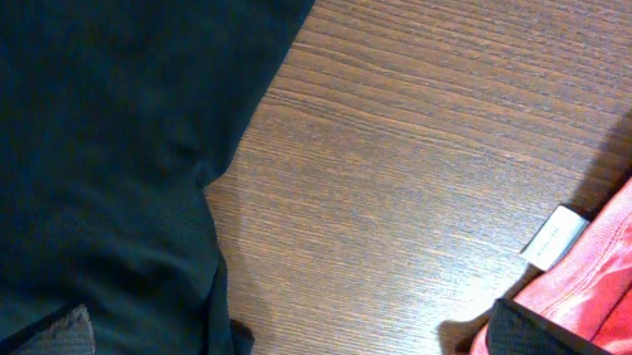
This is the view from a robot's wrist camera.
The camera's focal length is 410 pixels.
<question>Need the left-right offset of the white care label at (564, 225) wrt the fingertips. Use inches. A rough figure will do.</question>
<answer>6in to the right.</answer>
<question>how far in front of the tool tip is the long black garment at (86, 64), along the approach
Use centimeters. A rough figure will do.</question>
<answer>13cm.</answer>
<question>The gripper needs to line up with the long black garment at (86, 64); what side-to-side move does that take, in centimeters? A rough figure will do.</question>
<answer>10cm to the left.</answer>
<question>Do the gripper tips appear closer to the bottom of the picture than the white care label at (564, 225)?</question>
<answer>Yes.</answer>
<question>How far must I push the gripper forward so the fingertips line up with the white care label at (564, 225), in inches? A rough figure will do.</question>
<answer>4in.</answer>
